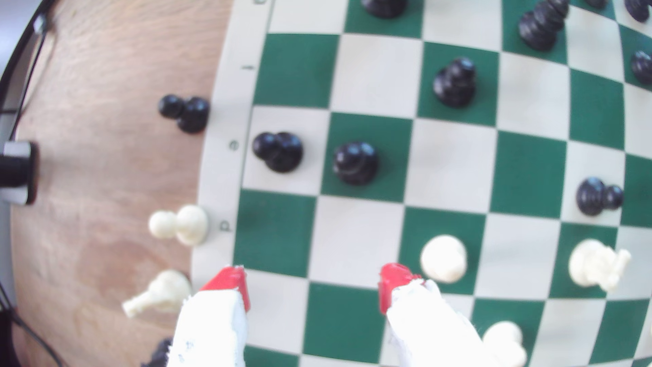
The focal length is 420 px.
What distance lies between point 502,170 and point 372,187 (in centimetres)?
5.9

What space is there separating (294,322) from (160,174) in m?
0.100

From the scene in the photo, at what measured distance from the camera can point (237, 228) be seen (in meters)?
0.190

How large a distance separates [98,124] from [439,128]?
0.188 metres

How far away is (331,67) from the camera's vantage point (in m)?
0.184

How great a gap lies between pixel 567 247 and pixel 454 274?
0.059 metres

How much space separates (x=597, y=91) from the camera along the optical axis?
0.542 ft

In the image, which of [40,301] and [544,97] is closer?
[544,97]

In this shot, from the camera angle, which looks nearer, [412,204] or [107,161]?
[412,204]

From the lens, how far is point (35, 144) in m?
0.214

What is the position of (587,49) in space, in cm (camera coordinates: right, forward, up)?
(12.5, 16.5, 7.3)

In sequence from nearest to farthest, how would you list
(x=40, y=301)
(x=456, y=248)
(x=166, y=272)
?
(x=456, y=248), (x=166, y=272), (x=40, y=301)

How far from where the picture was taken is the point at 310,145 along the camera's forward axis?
18.5 cm

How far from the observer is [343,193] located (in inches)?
7.21

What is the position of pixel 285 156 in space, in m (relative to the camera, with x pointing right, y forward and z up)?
(-0.024, 0.175, 0.015)

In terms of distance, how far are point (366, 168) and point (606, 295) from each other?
0.453 ft

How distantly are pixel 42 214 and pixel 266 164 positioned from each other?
17.5 centimetres

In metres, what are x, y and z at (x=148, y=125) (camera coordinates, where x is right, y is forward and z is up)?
(-0.103, 0.199, 0.035)

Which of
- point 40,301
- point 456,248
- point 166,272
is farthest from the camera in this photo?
point 40,301

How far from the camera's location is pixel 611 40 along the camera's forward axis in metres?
0.163

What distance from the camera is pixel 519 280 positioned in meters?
0.172

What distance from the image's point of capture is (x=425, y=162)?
0.585ft

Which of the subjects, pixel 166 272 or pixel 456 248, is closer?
pixel 456 248
